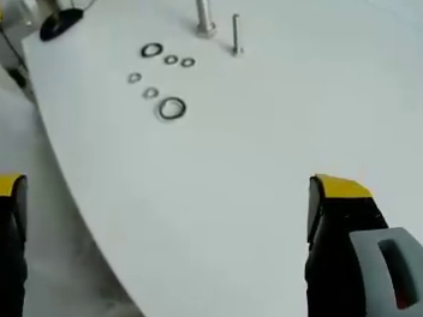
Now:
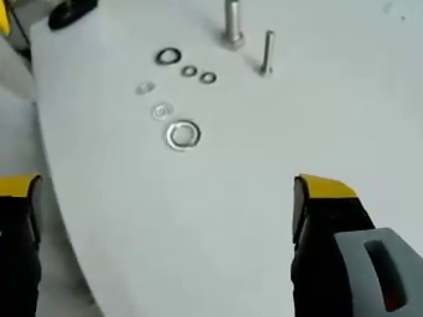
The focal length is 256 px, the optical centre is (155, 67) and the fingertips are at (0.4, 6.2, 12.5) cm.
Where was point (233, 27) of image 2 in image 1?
[206, 18]
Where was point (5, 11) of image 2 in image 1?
out of view
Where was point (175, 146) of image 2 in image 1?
[164, 118]
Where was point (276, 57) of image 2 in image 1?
[246, 38]
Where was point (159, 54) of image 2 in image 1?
[143, 49]
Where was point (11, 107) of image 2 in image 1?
[14, 110]
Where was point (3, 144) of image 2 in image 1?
[10, 143]
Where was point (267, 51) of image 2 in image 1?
[235, 32]
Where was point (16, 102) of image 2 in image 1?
[18, 105]
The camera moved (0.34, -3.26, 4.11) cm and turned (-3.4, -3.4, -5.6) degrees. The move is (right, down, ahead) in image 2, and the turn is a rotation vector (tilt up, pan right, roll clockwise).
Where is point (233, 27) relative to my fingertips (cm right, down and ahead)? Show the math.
Same point in image 1: (206, 18)
Lens distortion: small
With the camera's turn undone = (206, 18) rotated by (3.4, 3.4, 5.6) degrees = (228, 7)
Shift in y = 7 − 27 = -20 px
Pixels from centre = 7 − 67 = -60 px
Depth = (focal length × move down − pixels from centre × move ahead) ÷ shift = (256 × (-3.26) − (-60) × 4.11) ÷ (-20) = (-834.56 − (-246.6)) ÷ (-20) = -587.96 ÷ (-20) = 29.4 cm
Right of the camera ≈ 9.4 cm
Down from the camera ≈ -4.9 cm
Offset = (right, down, depth) − fingertips = (9.4, -4.9, 29.4) − (0.4, 6.2, 12.5) = (9.0, -11.1, 16.9) cm
Would the fingertips close on that exact spot? no
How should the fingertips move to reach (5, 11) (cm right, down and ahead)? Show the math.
Same point in image 1: out of view, so can't triangulate
Depth by eye ≈ 22.9 cm
Right of the camera ≈ -15.6 cm
Down from the camera ≈ -5.9 cm
Offset = (right, down, depth) − fingertips = (-15.6, -5.9, 22.9) − (0.4, 6.2, 12.5) = (-16.0, -12.1, 10.4) cm
Would the fingertips close on that exact spot? no
